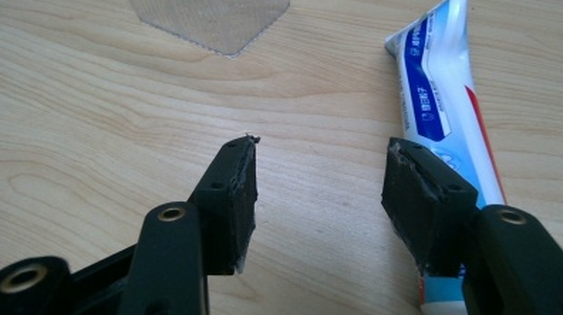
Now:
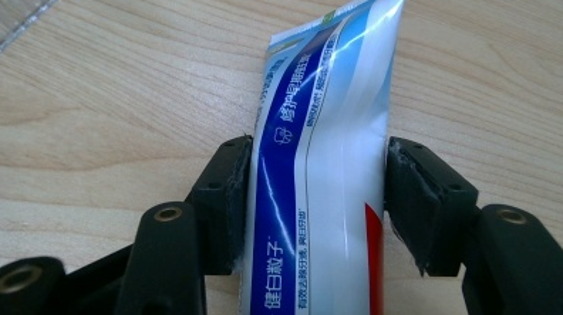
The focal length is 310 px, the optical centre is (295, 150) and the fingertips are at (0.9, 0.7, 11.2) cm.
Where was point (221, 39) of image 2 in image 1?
[356, 40]
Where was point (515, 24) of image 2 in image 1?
[543, 25]
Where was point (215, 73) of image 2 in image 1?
[357, 55]
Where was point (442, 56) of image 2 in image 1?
[497, 42]
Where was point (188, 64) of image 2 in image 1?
[340, 52]
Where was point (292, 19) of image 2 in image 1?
[395, 29]
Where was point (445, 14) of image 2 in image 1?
[493, 23]
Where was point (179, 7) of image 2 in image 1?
[330, 28]
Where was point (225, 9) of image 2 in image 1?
[356, 27]
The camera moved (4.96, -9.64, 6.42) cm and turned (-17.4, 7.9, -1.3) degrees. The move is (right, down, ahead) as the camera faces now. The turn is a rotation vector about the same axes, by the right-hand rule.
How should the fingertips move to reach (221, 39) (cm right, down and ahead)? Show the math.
In image 1: (356, 40)
Lens distortion: small
With the camera's turn undone = (356, 40) rotated by (17.4, -7.9, 1.3) degrees = (323, -78)
Shift in y = -78 − 39 = -117 px
Pixels from centre = -78 − 150 = -228 px
Depth = (focal length × move down − pixels from centre × move ahead) ÷ shift = (310 × (-9.64) − (-228) × 6.42) ÷ (-117) = (-2988.4 − (-1463.76)) ÷ (-117) = -1524.64 ÷ (-117) = 13.0 cm
Right of the camera = (x − centre x) × depth ÷ focal length = (221 − 295) × 13.0 ÷ 310 = -3.1 cm
Down from the camera = (y − centre y) × depth ÷ focal length = (39 − 150) × 13.0 ÷ 310 = -4.7 cm
From the fingertips = (right, down, depth) − fingertips = (-3.1, -4.7, 13.0) − (0.9, 0.7, 11.2) = (-4.0, -5.4, 1.8) cm
Between the fingers? no
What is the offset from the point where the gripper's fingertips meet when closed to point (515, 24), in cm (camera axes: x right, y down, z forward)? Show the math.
In image 1: (543, 25)
Lens distortion: small
With the camera's turn undone = (543, 25) rotated by (17.4, -7.9, 1.3) degrees = (519, -76)
Shift in y = -76 − 24 = -100 px
Pixels from centre = -76 − 150 = -226 px
Depth = (focal length × move down − pixels from centre × move ahead) ÷ shift = (310 × (-9.64) − (-226) × 6.42) ÷ (-100) = (-2988.4 − (-1450.92)) ÷ (-100) = -1537.48 ÷ (-100) = 15.4 cm
Right of the camera ≈ 11.1 cm
Down from the camera ≈ -6.3 cm
From the fingertips = (right, down, depth) − fingertips = (11.1, -6.3, 15.4) − (0.9, 0.7, 11.2) = (10.2, -7.0, 4.2) cm
Between the fingers? no
